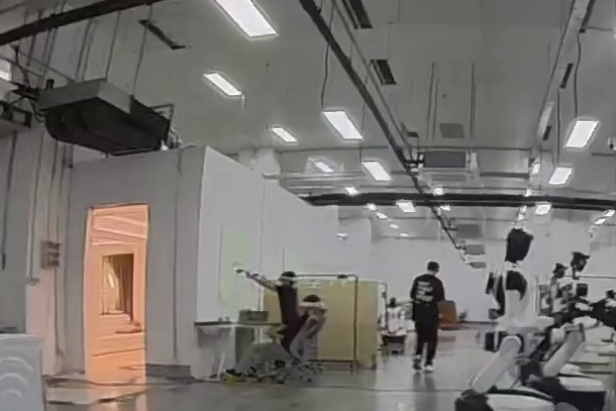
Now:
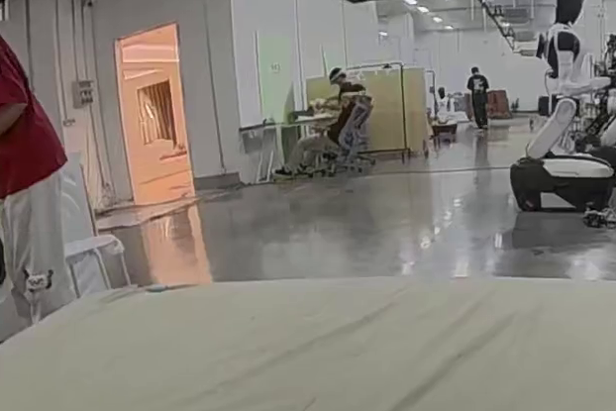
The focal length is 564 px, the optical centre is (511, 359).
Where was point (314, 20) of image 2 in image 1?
[278, 220]
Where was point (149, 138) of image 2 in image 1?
[107, 308]
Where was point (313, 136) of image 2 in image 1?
[266, 341]
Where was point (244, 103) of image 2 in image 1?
[202, 297]
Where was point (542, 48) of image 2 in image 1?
[491, 280]
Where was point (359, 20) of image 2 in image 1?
[320, 222]
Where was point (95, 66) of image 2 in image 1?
[66, 230]
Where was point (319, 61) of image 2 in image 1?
[278, 262]
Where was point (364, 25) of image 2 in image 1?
[325, 226]
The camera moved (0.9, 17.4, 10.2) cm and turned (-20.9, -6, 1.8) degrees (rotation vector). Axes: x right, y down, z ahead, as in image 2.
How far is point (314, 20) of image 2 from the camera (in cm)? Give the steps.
Same point in image 1: (278, 220)
Lens distortion: too large to triangulate
Depth: about 694.3 cm
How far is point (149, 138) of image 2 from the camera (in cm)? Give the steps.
Same point in image 1: (107, 308)
Lens distortion: too large to triangulate
Depth: about 659.0 cm
